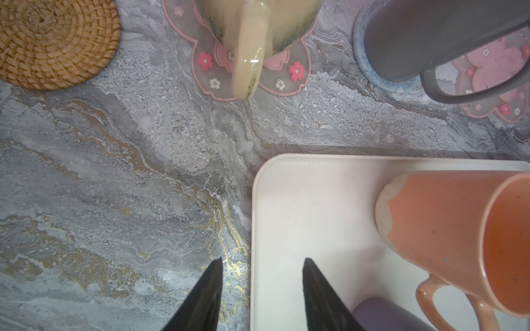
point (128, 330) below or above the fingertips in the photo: Below.
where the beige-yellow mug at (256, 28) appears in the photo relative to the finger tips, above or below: Above.
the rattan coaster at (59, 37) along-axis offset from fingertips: 4.7 inches.
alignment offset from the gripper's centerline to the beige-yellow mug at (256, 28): Left by 0.1 inches, then up by 4.1 inches.
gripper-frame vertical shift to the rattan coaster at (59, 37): Up by 4.1 inches.
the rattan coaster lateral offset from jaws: Left by 6.5 inches.
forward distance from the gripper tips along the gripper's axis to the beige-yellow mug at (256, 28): 2.6 inches.
